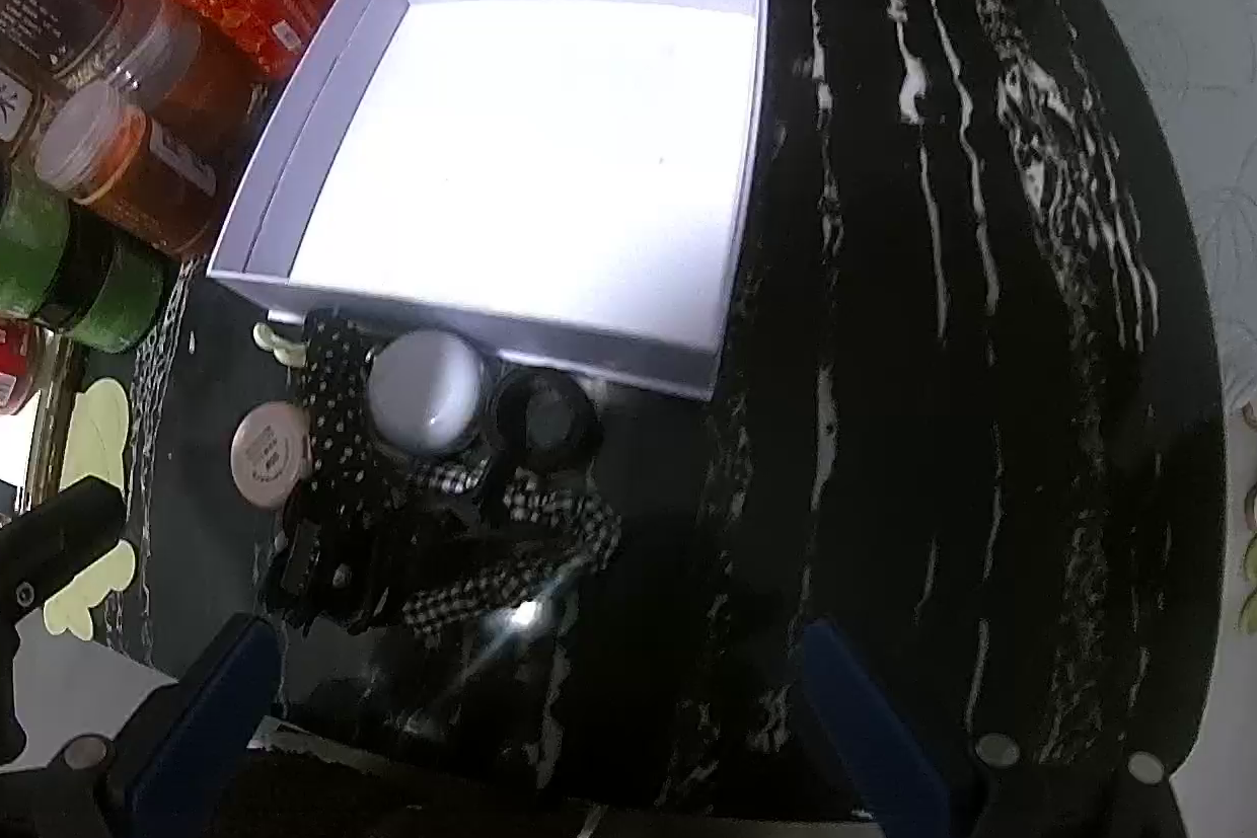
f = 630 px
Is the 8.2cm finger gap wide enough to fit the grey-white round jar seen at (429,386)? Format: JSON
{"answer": true}
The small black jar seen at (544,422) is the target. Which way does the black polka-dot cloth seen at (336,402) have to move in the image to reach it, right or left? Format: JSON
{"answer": "right"}
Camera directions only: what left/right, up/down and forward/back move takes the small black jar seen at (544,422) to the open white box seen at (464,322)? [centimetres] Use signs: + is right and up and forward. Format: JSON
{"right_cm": -3.2, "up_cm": 3.9, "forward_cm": -2.5}
